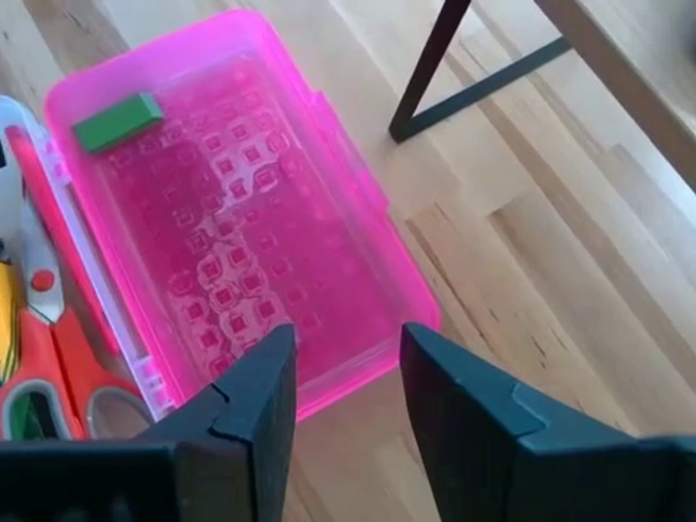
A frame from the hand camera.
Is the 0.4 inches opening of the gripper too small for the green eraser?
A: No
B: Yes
B
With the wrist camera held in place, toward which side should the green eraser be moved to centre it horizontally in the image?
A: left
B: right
B
